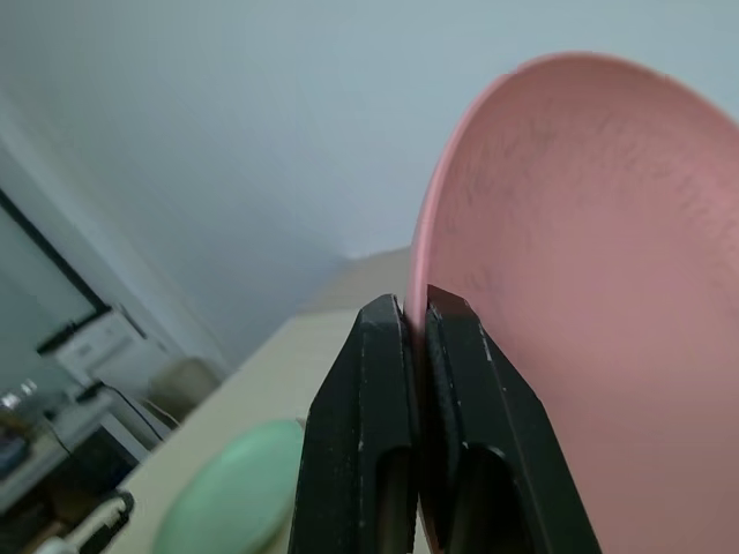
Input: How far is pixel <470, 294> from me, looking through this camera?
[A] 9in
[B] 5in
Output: B
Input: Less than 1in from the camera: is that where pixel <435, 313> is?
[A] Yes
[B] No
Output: B
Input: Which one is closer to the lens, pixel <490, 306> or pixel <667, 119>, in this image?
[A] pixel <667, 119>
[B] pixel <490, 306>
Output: B
